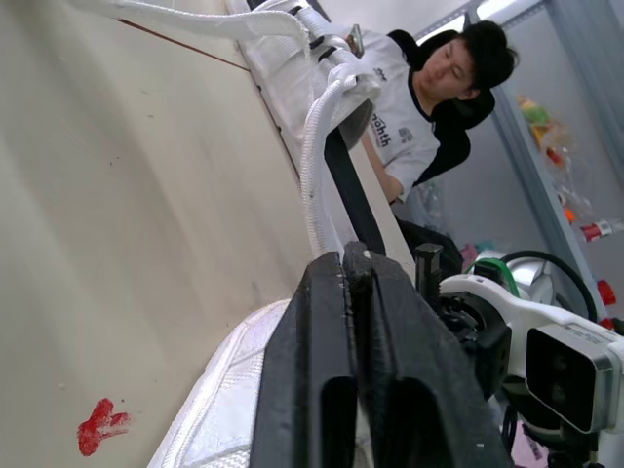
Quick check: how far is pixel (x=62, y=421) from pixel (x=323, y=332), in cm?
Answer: approx. 7.3 centimeters
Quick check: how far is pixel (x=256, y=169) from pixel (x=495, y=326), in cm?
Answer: approx. 16.9 centimeters
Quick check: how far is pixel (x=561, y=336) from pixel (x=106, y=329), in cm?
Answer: approx. 20.1 centimeters
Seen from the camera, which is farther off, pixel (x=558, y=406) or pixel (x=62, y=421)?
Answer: pixel (x=558, y=406)
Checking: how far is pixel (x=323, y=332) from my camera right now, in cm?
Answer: approx. 6.5 centimeters
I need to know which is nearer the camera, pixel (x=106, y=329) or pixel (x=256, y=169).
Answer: pixel (x=106, y=329)
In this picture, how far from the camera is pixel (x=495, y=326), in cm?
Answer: approx. 21.6 centimeters
